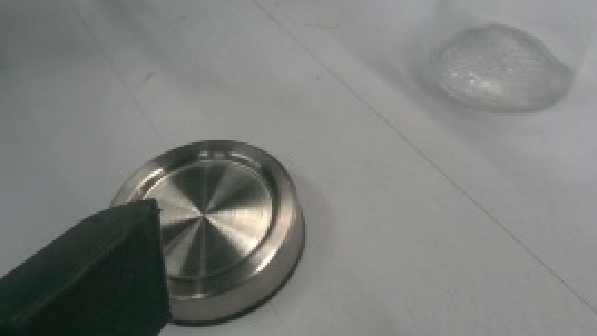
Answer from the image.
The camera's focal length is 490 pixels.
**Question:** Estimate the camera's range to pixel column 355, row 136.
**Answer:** Looks like 22.7 centimetres.

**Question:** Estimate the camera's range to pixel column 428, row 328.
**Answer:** It's roughly 16.5 centimetres from the lens.

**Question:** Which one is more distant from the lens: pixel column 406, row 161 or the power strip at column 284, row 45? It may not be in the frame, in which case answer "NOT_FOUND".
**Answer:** NOT_FOUND

